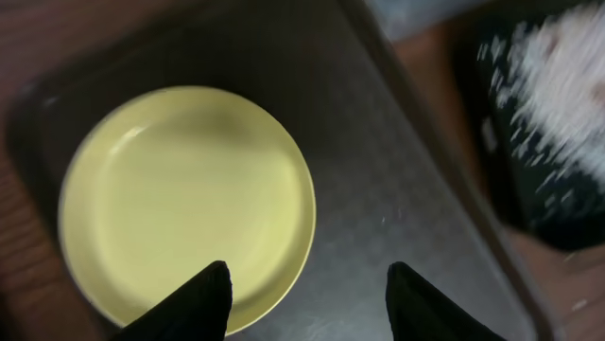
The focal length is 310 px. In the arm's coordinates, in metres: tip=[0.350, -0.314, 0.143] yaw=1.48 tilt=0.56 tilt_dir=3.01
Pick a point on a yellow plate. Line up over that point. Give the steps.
Yellow plate: pixel (187, 192)
Going straight down, the gripper lands at: (298, 233)
Error right in the picture: about -0.089 m
Error up in the picture: about 0.030 m
Picture right, in the arm's axes = (cos(yaw), sin(yaw)) = (cos(1.48), sin(1.48)) = (0.091, 0.996)
Picture up, in the arm's axes = (-sin(yaw), cos(yaw)) = (-0.996, 0.091)
Move = error right * picture right + error up * picture up = -0.089 * (0.091, 0.996) + 0.030 * (-0.996, 0.091) = (-0.038, -0.086) m
Goal = tip + move = (0.350, -0.314) + (-0.038, -0.086) = (0.312, -0.400) m
Distance to move = sqrt((-0.038)^2 + (-0.086)^2) = 0.094 m
Lined up before the move (within 0.02 m)? 0.094 >= 0.02, so no
